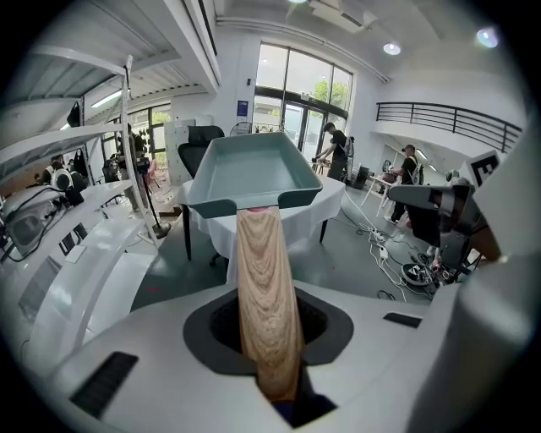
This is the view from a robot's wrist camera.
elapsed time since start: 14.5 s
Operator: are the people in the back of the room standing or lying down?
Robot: the ones by the windows and on the right look upright, not lying down.
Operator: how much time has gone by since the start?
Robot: 14.5 seconds
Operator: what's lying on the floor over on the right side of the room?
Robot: a tangle of cables
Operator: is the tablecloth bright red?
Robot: no, it's white
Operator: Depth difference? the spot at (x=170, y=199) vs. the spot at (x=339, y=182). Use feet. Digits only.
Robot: 4.6
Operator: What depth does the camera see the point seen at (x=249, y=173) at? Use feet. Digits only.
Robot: 0.6
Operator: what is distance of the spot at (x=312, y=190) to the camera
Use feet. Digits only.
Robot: 0.4
